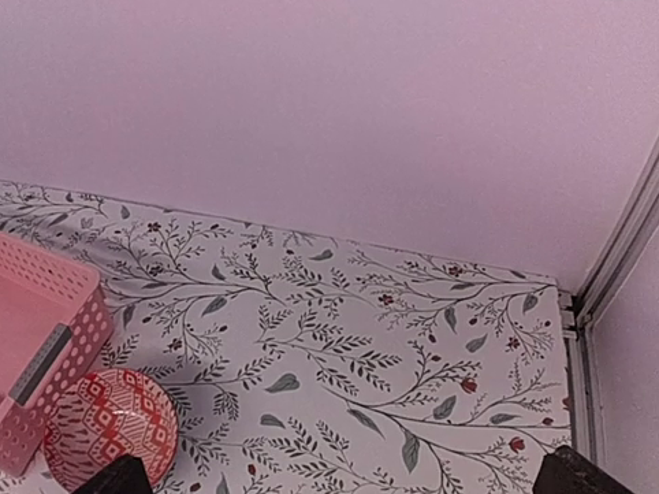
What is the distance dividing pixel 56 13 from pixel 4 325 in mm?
354

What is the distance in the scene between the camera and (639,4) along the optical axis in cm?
28.9

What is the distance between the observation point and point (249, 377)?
1.370 ft

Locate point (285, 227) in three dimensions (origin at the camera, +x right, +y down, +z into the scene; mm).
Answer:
(-54, -23, 561)

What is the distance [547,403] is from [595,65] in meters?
0.32

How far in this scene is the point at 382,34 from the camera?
1.228 ft

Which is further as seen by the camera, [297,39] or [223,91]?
[223,91]

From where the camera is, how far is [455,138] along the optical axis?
42.7 centimetres

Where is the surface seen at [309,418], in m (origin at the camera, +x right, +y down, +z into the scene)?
(-0.018, 0.150, 0.391)

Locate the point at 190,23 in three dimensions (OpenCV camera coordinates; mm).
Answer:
(-135, -215, 402)

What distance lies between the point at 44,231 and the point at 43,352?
28.2 cm

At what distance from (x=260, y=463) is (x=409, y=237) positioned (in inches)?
11.63

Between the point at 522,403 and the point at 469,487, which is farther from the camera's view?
the point at 522,403

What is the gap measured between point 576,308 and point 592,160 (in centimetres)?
19.3

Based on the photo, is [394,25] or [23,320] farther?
[23,320]

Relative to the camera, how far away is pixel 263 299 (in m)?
0.48

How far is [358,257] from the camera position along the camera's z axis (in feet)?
1.74

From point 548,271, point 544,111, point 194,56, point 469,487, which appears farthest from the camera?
point 548,271

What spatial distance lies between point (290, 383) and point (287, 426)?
0.04 metres

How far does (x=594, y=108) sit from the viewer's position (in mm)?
366

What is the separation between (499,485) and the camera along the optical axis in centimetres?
34.4

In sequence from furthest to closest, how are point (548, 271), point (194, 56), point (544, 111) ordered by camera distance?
point (548, 271)
point (194, 56)
point (544, 111)

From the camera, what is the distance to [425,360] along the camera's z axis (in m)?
0.43
